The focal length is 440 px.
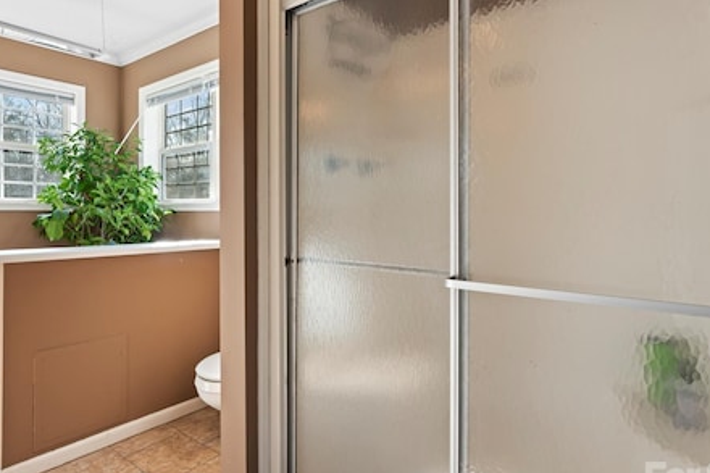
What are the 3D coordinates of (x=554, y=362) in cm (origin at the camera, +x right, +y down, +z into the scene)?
(46, 29, 113)

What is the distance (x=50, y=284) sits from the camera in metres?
1.87

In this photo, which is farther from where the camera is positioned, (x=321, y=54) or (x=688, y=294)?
(x=321, y=54)

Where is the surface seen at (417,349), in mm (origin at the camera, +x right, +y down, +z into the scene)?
(168, 323, 1323)

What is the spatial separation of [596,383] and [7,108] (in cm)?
410

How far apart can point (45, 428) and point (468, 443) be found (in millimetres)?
1881

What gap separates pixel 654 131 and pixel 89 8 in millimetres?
3353

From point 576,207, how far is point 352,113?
69 cm

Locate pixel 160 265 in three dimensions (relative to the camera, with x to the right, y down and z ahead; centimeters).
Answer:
(-111, 16, 235)

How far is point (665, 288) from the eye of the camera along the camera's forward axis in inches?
39.8

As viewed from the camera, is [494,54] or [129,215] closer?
[494,54]

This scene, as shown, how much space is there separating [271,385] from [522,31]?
1.33 metres

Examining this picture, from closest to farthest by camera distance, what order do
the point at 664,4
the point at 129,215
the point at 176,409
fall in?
the point at 664,4, the point at 176,409, the point at 129,215

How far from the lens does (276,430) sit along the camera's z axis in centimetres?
156

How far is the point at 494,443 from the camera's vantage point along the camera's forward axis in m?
1.21

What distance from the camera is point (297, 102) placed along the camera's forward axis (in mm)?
1511

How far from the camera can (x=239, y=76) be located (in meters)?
1.45

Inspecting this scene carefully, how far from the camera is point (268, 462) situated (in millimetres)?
1577

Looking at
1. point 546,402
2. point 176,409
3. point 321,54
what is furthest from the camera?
point 176,409

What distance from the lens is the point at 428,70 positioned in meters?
1.24

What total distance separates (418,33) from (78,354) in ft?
6.78

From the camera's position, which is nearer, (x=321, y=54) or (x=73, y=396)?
(x=321, y=54)

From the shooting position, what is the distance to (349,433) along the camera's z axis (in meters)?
1.47
